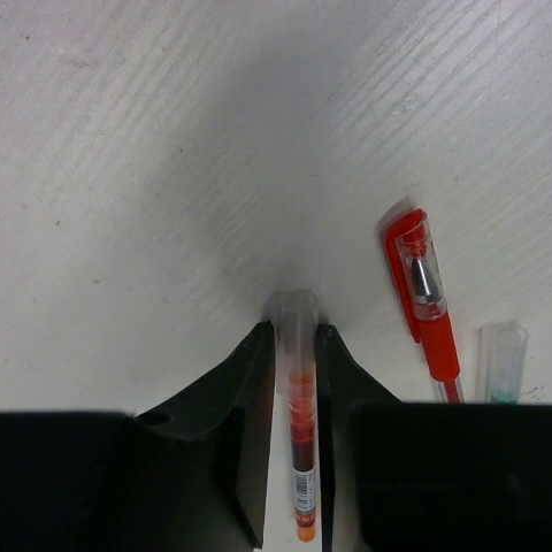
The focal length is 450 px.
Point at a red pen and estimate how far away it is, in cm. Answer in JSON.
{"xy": [407, 240], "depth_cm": 12.5}
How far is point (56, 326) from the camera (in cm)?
14.2
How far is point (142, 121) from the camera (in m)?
0.107
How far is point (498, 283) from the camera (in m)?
0.142
